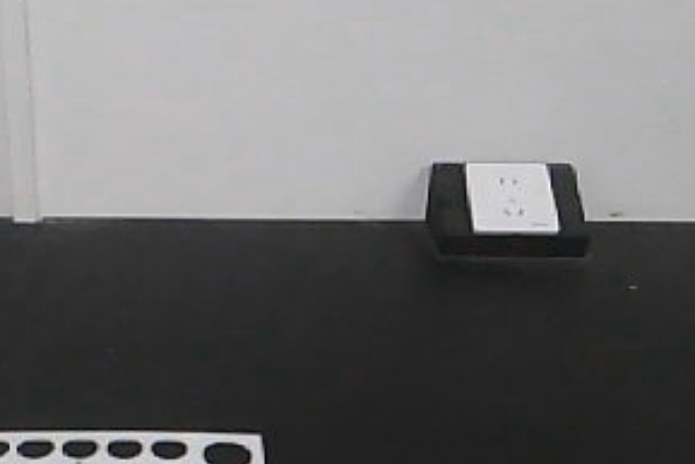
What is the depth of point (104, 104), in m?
1.203
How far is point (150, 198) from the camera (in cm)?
125.1
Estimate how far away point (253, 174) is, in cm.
123.3
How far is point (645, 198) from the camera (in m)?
1.242
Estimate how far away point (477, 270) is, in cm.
116.0
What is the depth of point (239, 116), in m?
1.207
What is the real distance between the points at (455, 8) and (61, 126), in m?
0.410
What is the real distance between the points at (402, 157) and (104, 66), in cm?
31.9
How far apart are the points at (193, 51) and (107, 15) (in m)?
0.093
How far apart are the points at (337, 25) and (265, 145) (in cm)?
14.2
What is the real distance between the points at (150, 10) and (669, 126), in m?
0.544
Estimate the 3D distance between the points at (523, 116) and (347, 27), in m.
0.202
